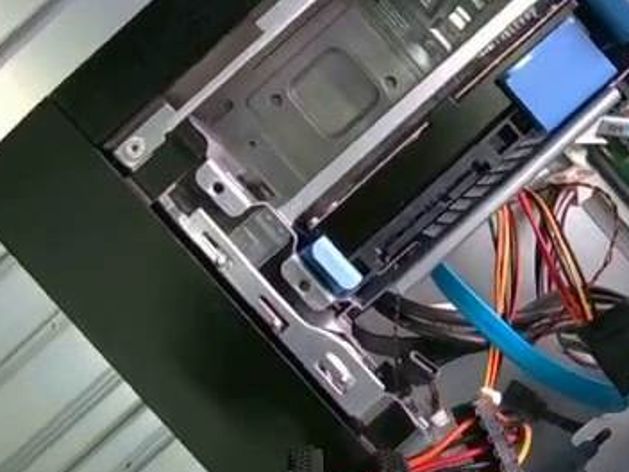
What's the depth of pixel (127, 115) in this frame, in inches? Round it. 7in
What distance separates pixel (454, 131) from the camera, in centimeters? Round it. 20cm
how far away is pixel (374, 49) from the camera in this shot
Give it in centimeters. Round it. 35cm
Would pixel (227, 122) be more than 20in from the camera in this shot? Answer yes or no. no
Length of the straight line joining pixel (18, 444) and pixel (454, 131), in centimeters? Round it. 29cm
